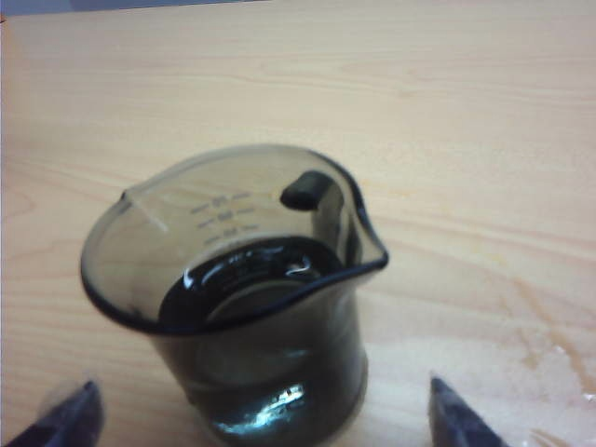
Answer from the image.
Do you think the spot at <531, 316> or the spot at <48, 273> is closer to the camera? Answer: the spot at <531, 316>
Do you think the spot at <490, 57> or the spot at <263, 16> is closer to the camera? Answer: the spot at <490, 57>
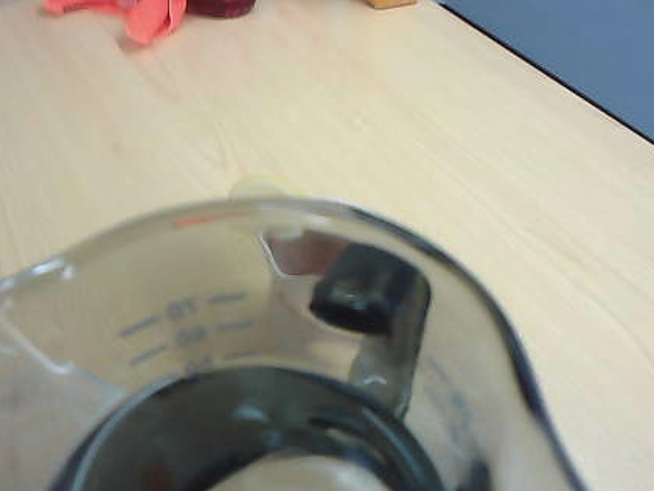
Do you think the spot at <511, 20> or the spot at <651, 17> is closer to the camera? Answer: the spot at <651, 17>
Do you think the spot at <600, 42> or the spot at <434, 112> is closer to the camera? Answer: the spot at <434, 112>
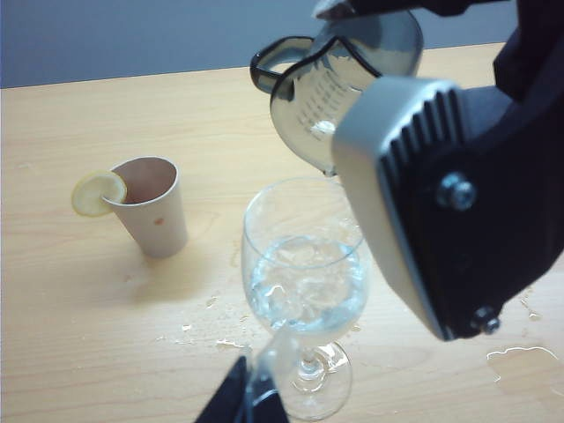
Do you think the spot at <78, 50> or the spot at <126, 401> is closer to the camera? Answer: the spot at <126, 401>
Do you think the spot at <178, 16> or the spot at <266, 339> is closer to the camera? Answer: the spot at <266, 339>
